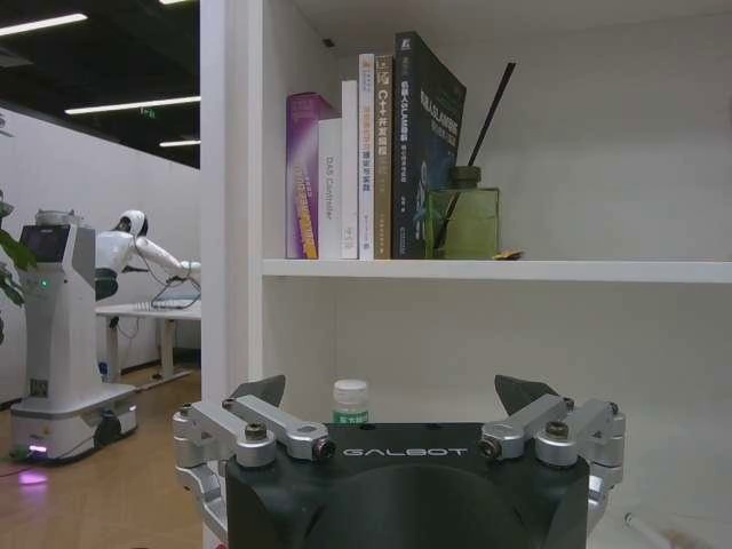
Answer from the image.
* **the surface at (98, 424) camera depth:** 2.50 meters
* **the surface at (318, 142) camera depth:** 0.54 meters
* **the surface at (213, 167) camera depth:** 0.79 meters
* **the surface at (54, 296) camera depth:** 2.34 meters
* **the surface at (41, 105) camera depth:** 6.62 meters
* **the surface at (472, 208) camera depth:** 0.55 meters
